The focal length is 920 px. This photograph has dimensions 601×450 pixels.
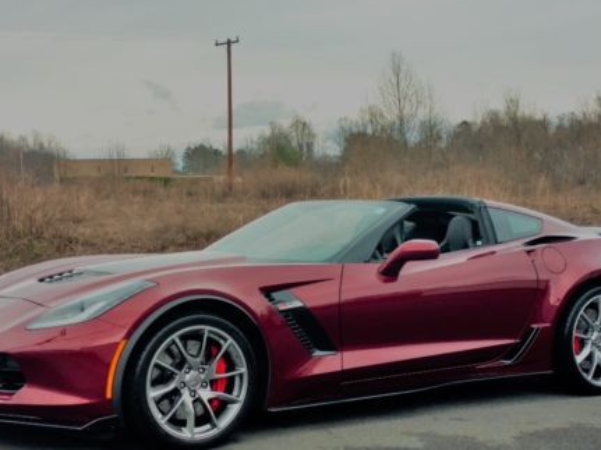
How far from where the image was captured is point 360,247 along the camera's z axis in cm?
528

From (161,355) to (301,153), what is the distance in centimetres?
2844

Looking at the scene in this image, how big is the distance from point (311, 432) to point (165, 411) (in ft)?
2.84

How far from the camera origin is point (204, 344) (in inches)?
182

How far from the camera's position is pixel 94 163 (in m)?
24.7

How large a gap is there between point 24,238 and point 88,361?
501 inches

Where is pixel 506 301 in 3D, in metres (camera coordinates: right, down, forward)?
(1.26, 0.47, 5.59)

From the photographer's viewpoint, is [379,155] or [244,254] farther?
[379,155]

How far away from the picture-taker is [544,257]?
5871 millimetres

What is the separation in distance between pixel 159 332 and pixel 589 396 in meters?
3.02

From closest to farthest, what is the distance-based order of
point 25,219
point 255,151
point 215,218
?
point 25,219 < point 215,218 < point 255,151

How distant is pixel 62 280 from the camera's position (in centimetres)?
504

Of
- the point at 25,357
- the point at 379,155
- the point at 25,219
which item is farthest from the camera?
the point at 379,155

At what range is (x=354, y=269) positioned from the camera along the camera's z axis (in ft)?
16.8

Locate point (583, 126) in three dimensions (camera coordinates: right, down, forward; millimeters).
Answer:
(10633, -3717, 34556)

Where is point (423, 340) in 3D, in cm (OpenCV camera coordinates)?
(70, 66, 523)

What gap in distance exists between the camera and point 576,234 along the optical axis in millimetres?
6201

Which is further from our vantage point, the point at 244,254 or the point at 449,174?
the point at 449,174

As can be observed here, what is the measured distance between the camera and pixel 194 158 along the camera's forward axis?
171 feet

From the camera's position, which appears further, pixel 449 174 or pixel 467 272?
pixel 449 174

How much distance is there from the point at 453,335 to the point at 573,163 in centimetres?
2392

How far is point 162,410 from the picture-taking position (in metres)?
4.56

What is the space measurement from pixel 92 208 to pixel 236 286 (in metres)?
15.6
